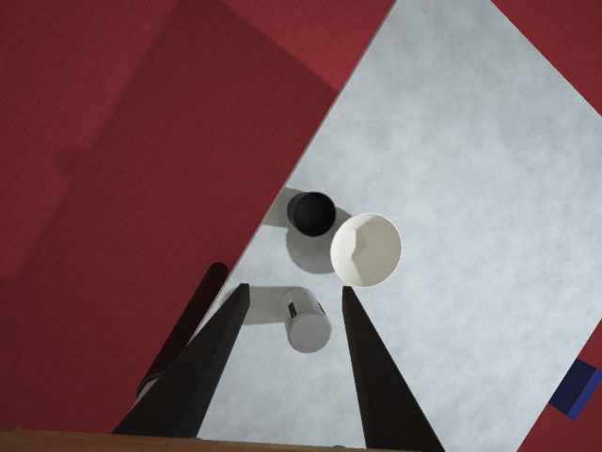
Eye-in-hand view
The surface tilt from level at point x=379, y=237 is 54 deg.
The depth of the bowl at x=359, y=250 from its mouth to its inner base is 6.7 centimeters.
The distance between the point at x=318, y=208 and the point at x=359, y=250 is 12.5 centimeters.
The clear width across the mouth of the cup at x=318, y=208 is 7.1 centimeters.
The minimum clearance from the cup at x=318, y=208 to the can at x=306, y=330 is 11.4 centimeters.
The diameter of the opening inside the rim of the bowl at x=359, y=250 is 13.3 centimeters.
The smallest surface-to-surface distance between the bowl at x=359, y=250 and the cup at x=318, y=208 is 1.4 centimeters.
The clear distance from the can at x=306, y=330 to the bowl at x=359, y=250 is 6.0 centimeters.
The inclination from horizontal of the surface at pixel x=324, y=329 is 1 deg.
